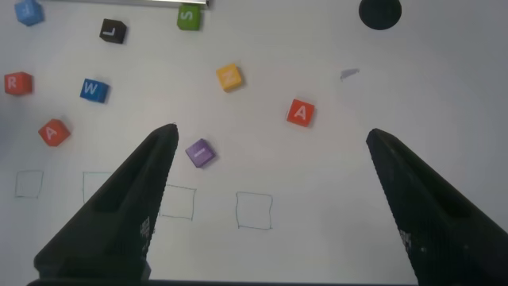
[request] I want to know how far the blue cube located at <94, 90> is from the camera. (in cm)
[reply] 37.7 cm
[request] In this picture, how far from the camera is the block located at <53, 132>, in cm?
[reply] 37.7 cm
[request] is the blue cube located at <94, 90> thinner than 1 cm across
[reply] no
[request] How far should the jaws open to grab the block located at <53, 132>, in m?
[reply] 0.036 m
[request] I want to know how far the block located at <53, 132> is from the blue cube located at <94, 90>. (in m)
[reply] 0.086 m
